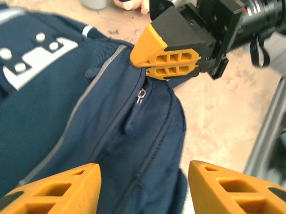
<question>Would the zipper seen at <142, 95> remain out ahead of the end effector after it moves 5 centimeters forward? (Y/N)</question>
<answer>Y</answer>
